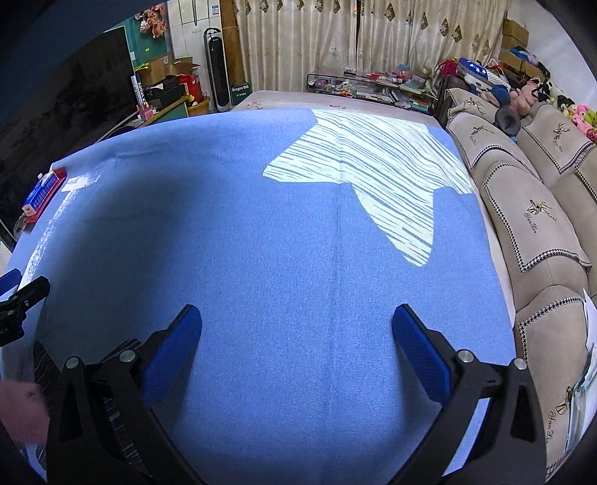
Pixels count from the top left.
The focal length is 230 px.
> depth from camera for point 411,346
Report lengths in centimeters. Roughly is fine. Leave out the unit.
9
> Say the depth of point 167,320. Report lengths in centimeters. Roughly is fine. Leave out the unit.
11
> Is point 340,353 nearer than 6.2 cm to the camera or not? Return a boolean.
false
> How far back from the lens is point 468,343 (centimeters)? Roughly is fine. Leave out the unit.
10
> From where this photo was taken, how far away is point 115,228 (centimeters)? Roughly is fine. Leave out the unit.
15
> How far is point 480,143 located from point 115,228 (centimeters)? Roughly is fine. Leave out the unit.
158
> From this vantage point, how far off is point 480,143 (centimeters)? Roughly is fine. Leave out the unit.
93
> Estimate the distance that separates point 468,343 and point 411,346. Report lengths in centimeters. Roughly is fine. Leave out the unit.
5
